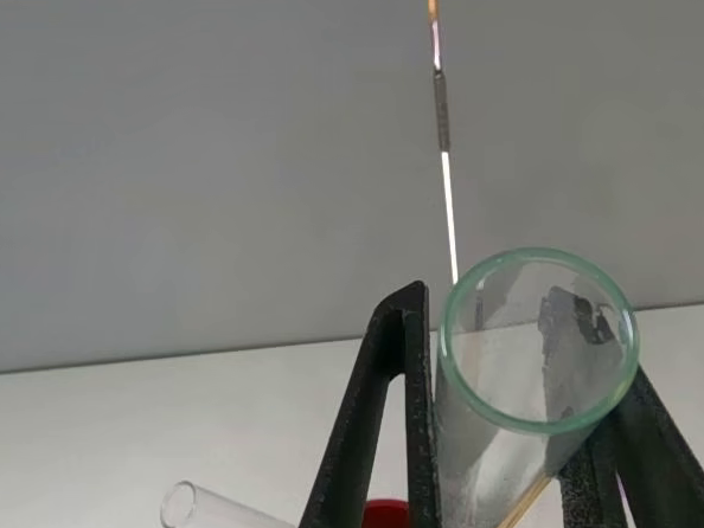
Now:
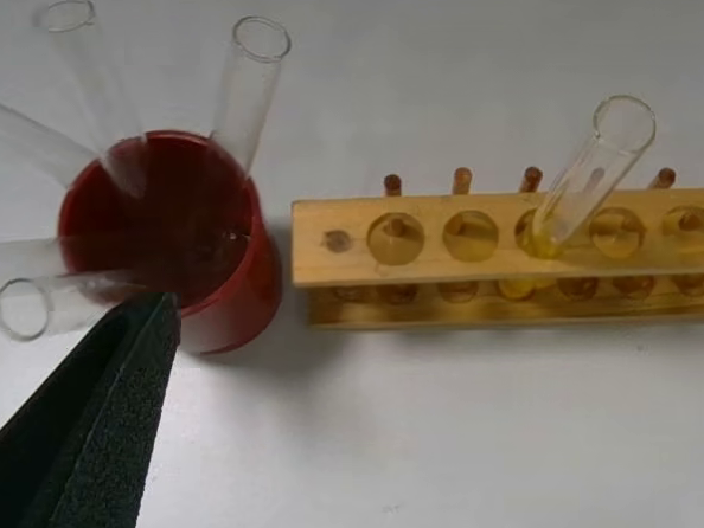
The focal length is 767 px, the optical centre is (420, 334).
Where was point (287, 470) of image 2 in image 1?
out of view
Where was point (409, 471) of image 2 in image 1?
out of view
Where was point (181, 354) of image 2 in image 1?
out of view
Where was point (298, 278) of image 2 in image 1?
out of view
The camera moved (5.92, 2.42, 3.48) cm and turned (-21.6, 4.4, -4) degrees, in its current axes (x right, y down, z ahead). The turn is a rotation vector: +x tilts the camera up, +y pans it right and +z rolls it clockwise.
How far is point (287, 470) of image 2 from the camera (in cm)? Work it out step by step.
In image 1: out of view, so can't triangulate
Depth ≈ 37.6 cm
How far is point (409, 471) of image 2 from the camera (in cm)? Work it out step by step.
In image 1: out of view, so can't triangulate
Depth ≈ 37.5 cm
